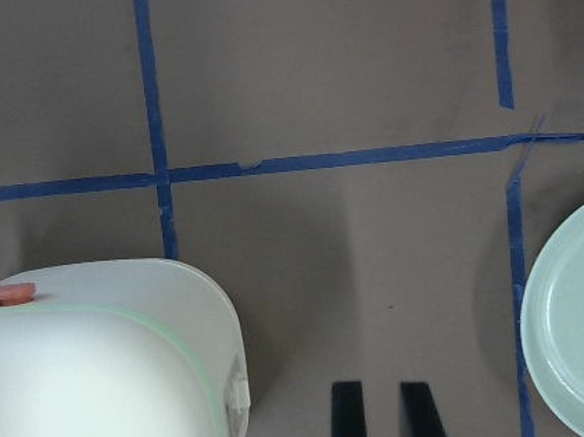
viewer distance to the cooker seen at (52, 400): 0.287 m
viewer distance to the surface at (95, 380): 0.287 m
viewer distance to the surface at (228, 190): 0.454 m
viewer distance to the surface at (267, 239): 0.458 m
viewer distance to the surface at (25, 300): 0.328 m
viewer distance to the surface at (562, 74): 0.426 m
